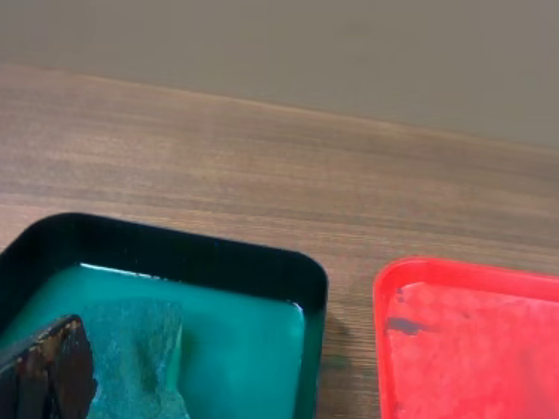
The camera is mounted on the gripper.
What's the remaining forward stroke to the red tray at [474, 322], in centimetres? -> Moving straight along its axis, the tool tip reaches the level of the red tray at [474, 322] after 18.9 centimetres.
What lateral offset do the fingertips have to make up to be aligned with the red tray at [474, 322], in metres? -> The sideways correction needed to align the end effector with the red tray at [474, 322] is 0.098 metres to the right.
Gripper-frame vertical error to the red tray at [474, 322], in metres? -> The gripper's vertical error to the red tray at [474, 322], expressed in its own frame, is 0.176 metres down.
